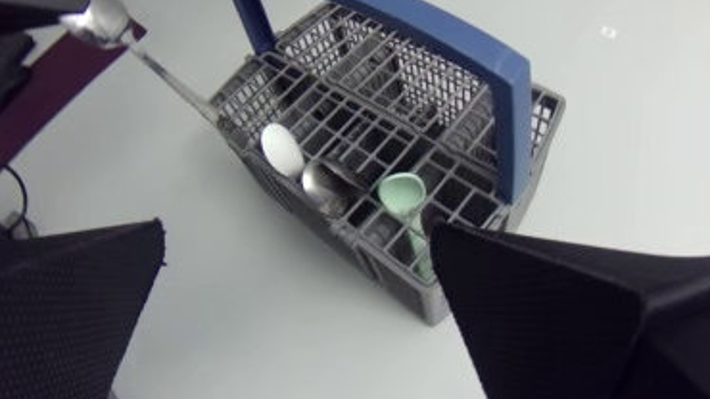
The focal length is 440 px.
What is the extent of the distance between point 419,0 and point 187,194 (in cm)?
33.3

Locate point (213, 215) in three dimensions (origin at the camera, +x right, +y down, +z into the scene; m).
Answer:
(-0.135, 0.018, 0.408)

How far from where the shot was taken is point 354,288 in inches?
13.66

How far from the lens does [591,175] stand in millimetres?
344

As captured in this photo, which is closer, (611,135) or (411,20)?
(411,20)

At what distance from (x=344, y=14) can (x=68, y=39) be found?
659 mm

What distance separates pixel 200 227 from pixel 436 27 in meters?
0.315

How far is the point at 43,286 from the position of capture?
0.052m

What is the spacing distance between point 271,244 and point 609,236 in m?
0.289

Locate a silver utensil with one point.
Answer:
(164, 75)

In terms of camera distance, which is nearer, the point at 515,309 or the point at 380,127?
the point at 515,309

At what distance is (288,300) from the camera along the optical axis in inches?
13.90

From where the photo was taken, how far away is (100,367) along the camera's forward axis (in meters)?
0.068

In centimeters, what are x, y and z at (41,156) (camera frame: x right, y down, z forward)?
(-45.4, -4.5, 51.6)

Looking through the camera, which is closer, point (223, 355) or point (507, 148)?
point (507, 148)

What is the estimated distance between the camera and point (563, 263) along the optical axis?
0.201 ft

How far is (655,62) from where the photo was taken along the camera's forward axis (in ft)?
1.241

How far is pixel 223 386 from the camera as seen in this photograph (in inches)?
12.83
